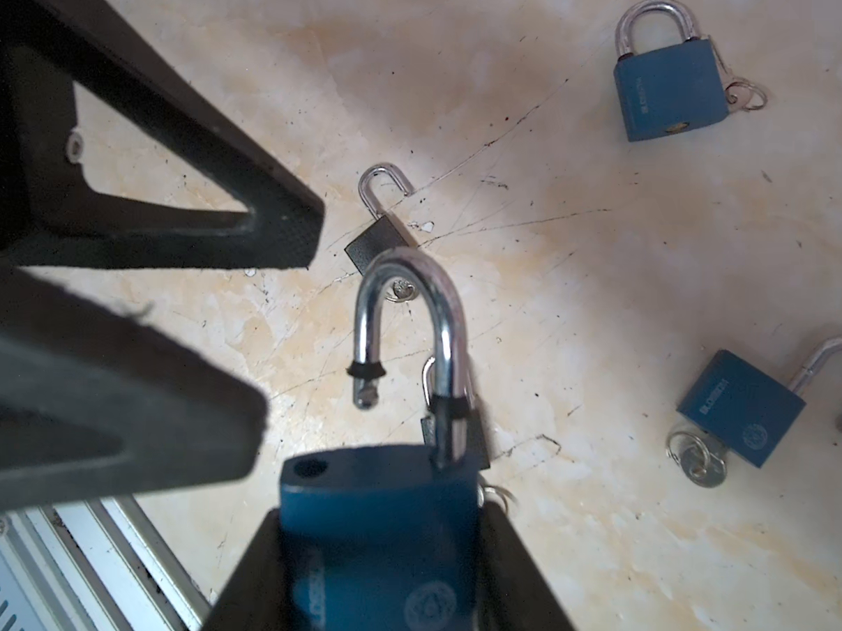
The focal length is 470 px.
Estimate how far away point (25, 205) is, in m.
0.099
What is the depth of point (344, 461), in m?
0.089
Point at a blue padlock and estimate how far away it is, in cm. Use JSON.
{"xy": [377, 506], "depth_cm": 8.1}
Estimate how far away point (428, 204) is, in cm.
27.7
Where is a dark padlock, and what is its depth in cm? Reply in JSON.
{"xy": [367, 239], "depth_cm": 27.1}
